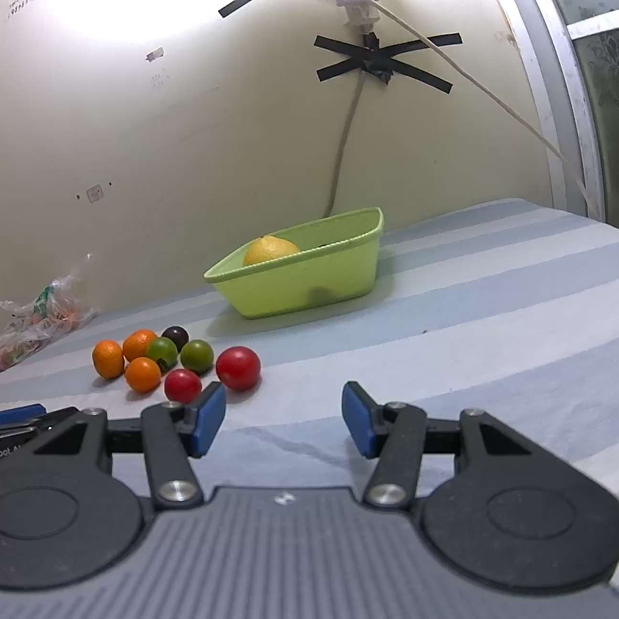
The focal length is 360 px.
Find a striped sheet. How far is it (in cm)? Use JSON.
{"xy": [532, 314], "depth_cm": 18.6}
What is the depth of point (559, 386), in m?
0.131
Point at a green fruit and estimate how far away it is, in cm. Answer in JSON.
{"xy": [196, 355], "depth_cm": 26.3}
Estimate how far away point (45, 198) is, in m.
0.546
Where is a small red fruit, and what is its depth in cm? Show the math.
Pixel: (238, 366)
Edge pixels: (215, 368), (260, 368)
Span in the image = 260 - 215 = 45 px
Actual span ~ 2.9 cm
Distance = focal length * actual span / span in the image = 360 * 2.9 / 45 = 23.2 cm
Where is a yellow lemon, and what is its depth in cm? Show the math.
Pixel: (267, 248)
Edge pixels: (245, 253), (291, 241)
Span in the image = sqrt((291 - 245)**2 + (253 - 241)**2) = 48 px
Actual span ~ 4.8 cm
Distance = focal length * actual span / span in the image = 360 * 4.8 / 48 = 36.0 cm
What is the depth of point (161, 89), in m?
0.452
